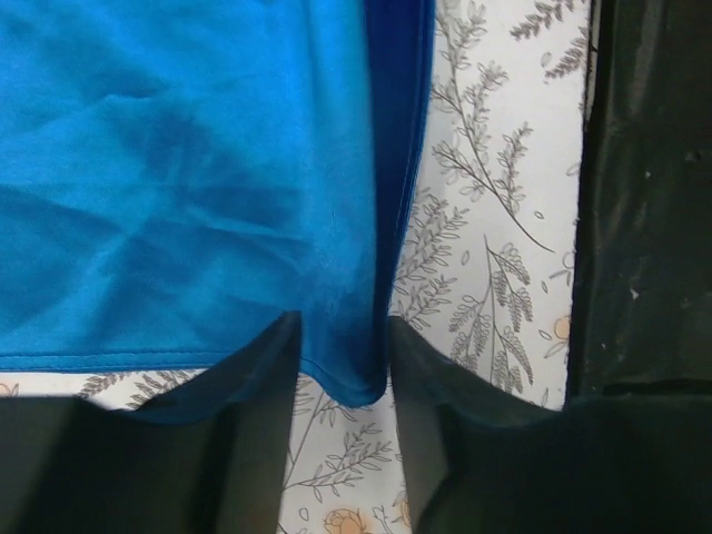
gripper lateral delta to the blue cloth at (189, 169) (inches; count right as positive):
-2.2
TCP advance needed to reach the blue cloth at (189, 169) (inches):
1.9
